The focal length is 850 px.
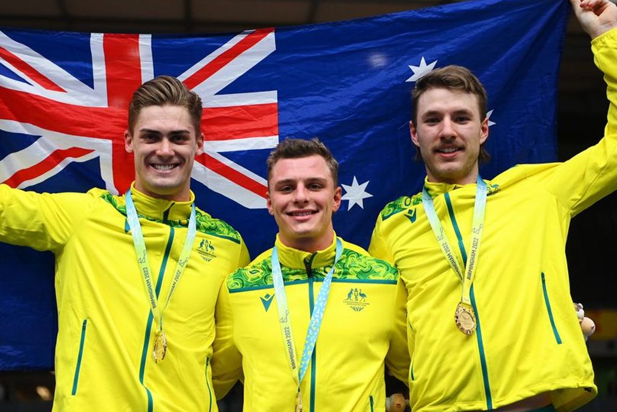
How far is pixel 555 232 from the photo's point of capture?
329 centimetres

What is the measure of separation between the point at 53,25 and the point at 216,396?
953 centimetres

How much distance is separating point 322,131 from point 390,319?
1344 mm

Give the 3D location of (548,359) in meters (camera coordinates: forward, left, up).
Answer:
(3.03, -0.85, -0.54)

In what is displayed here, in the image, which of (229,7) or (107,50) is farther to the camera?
(229,7)

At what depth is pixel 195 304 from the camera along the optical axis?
10.9ft

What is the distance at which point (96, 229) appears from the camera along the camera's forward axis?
3.41 metres

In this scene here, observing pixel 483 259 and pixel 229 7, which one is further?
pixel 229 7

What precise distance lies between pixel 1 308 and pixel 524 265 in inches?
92.0

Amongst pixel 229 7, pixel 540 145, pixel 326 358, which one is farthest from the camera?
pixel 229 7

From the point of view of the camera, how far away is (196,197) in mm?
4182

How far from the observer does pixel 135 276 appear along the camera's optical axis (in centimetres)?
331

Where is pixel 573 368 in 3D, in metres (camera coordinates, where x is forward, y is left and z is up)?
(3.03, -0.94, -0.58)

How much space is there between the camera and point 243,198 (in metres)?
4.19

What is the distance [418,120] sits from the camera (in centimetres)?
348

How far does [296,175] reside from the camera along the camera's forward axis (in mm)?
3253

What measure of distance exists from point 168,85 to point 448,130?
3.80ft

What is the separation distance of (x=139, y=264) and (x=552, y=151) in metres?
2.03

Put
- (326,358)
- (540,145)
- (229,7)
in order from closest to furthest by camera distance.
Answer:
(326,358) < (540,145) < (229,7)

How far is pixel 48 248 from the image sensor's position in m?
3.46

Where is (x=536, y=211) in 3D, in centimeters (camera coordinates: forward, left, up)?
(330, -88, -2)

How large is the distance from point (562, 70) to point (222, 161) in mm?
11485

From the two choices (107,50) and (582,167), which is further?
(107,50)
